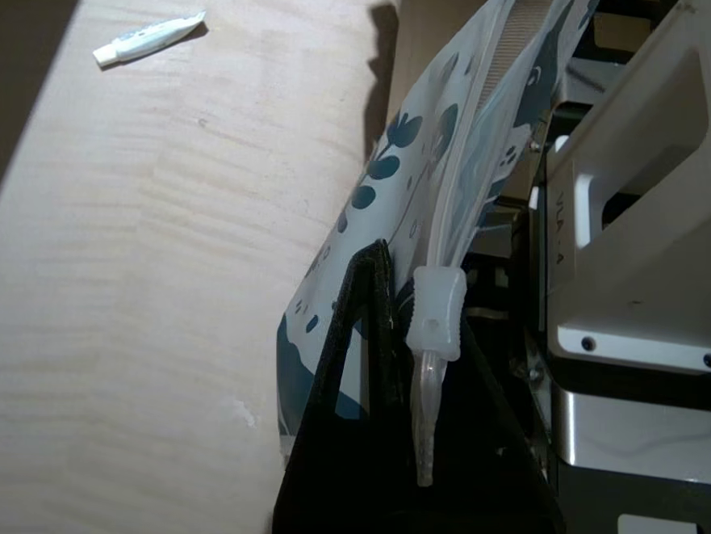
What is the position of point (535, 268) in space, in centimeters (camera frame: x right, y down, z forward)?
(15.8, 0.2, 46.4)

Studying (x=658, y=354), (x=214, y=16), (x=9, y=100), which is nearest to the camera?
(x=9, y=100)

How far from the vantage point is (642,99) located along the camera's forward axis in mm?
328

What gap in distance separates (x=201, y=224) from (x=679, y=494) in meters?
0.367

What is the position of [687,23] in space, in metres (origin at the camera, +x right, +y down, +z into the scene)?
(0.182, -0.133, 0.291)

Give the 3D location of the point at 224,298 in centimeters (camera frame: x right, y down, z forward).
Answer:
(-7.0, 1.7, 27.9)

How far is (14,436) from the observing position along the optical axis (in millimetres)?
241

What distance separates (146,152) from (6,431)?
16.4cm

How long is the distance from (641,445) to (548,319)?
0.111 metres

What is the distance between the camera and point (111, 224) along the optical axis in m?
0.285

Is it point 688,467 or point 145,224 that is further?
point 688,467

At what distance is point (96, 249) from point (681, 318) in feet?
1.226

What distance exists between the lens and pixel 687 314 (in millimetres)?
351

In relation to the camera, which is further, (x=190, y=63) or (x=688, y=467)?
(x=688, y=467)

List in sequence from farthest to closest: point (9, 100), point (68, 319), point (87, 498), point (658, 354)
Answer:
point (658, 354)
point (9, 100)
point (68, 319)
point (87, 498)

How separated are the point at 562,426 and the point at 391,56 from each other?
0.286 meters

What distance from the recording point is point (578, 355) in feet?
1.317

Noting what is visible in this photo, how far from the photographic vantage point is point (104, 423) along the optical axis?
0.248 metres

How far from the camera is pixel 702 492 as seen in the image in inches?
14.25

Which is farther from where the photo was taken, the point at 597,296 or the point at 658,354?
the point at 658,354

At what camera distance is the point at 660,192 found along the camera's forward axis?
29.5 centimetres

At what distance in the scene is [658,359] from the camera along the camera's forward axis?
1.309 feet

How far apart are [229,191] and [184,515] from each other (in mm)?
171
